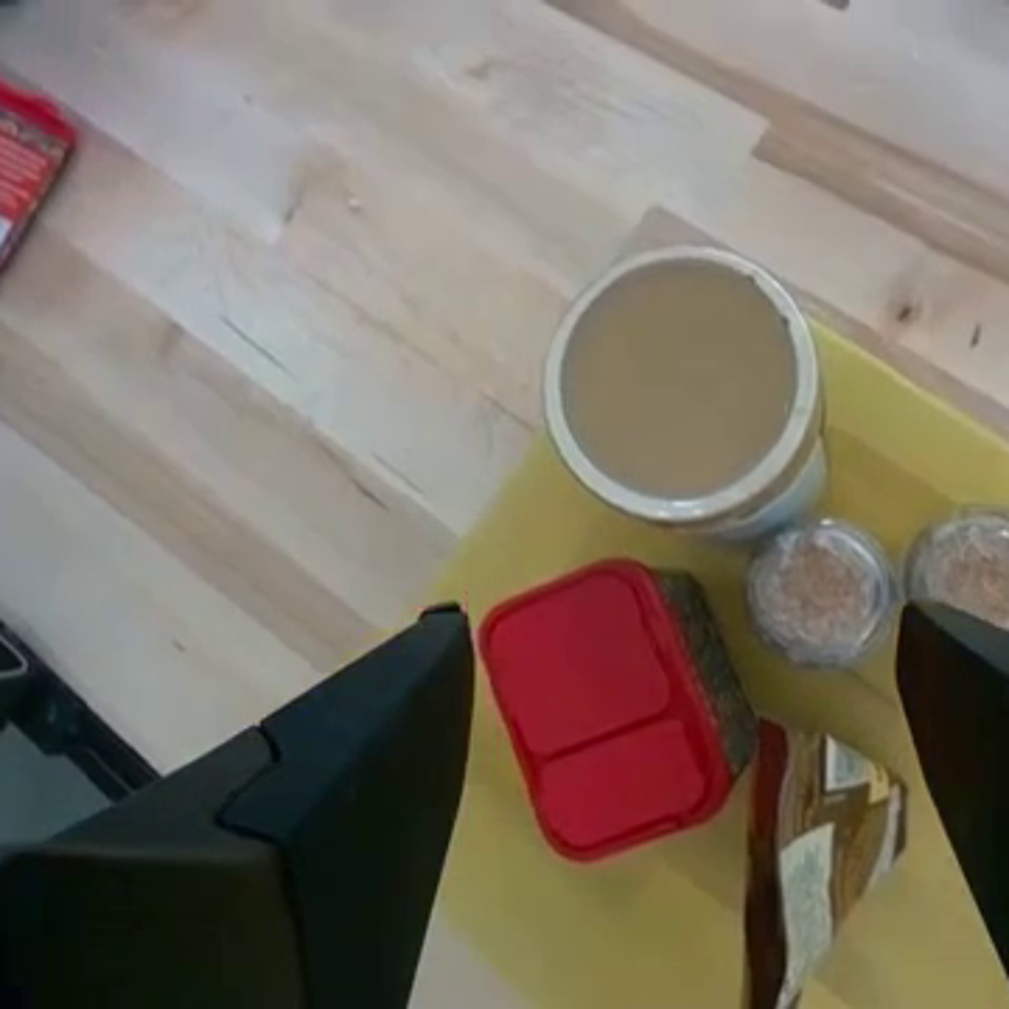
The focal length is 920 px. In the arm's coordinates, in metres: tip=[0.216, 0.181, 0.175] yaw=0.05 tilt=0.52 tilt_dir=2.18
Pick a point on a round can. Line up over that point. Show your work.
Round can: pixel (682, 379)
Going straight down, the gripper lands at: (809, 612)
Gap right in the picture ≈ -0.021 m
Gap up in the picture ≈ 0.050 m
Picture right, in the arm's axes = (cos(yaw), sin(yaw)) = (cos(0.05), sin(0.05)) = (0.999, 0.050)
Picture up, in the arm's axes = (-sin(yaw), cos(yaw)) = (-0.050, 0.999)
Move = gap right * picture right + gap up * picture up = -0.021 * (0.999, 0.050) + 0.050 * (-0.050, 0.999) = (-0.023, 0.049) m
New position = tip + move = (0.216, 0.181) + (-0.023, 0.049) = (0.193, 0.230) m
Length of the move = sqrt((-0.023)^2 + 0.049^2) = 0.054 m
Already lined up (within 0.02 m)? 0.054 >= 0.02, so no
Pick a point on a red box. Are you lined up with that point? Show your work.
Red box: pixel (603, 699)
Going straight down, the gripper lands at: (809, 612)
Gap right in the picture ≈ -0.045 m
Gap up in the picture ≈ -0.020 m
Picture right, in the arm's axes = (cos(yaw), sin(yaw)) = (cos(0.05), sin(0.05)) = (0.999, 0.050)
Picture up, in the arm's axes = (-sin(yaw), cos(yaw)) = (-0.050, 0.999)
Move = gap right * picture right + gap up * picture up = -0.045 * (0.999, 0.050) + (-0.020) * (-0.050, 0.999) = (-0.044, -0.022) m
New position = tip + move = (0.216, 0.181) + (-0.044, -0.022) = (0.172, 0.159) m
Length of the move = sqrt((-0.044)^2 + (-0.022)^2) = 0.049 m
Lined up (within 0.02 m)? 0.049 >= 0.02, so no
